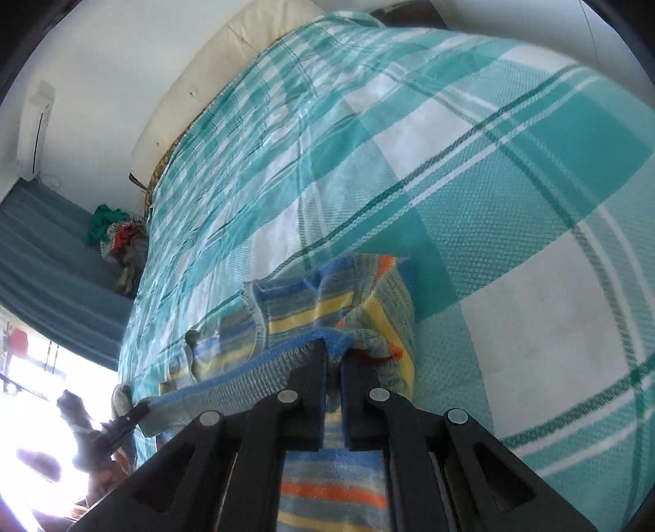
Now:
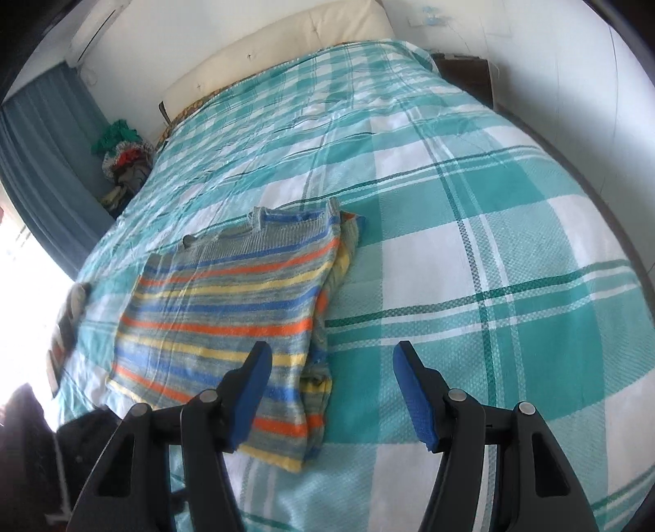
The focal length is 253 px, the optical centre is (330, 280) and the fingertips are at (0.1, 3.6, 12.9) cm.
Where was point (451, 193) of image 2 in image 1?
[533, 172]
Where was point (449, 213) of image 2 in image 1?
[550, 215]
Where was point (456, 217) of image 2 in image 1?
[565, 220]
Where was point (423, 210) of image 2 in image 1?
[505, 218]
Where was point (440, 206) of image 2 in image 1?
[528, 203]
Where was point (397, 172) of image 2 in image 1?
[425, 158]
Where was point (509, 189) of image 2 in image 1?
[604, 144]
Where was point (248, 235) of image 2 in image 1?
[250, 326]
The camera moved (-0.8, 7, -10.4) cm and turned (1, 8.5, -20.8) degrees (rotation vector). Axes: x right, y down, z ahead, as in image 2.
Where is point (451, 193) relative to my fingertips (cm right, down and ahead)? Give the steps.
Match in image 1: (533, 172)
Lens distortion: too large to triangulate
Depth by eye: about 21.9 cm
Right of the camera: about 12.0 cm
Down from the camera: about -8.7 cm
Offset = (right, down, depth) - fingertips = (12.0, -8.7, 21.9) - (0.1, 3.6, 12.9) = (11.9, -12.3, 9.0) cm
Would closing now pinch that exact spot? no
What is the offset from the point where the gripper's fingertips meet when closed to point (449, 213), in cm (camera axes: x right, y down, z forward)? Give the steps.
Match in image 1: (550, 215)
Lens distortion: too large to triangulate
Depth by eye: about 20.7 cm
Right of the camera: about 10.9 cm
Down from the camera: about -6.1 cm
Offset = (right, down, depth) - fingertips = (10.9, -6.1, 20.7) - (0.1, 3.6, 12.9) = (10.8, -9.7, 7.8) cm
Would closing now pinch that exact spot? no
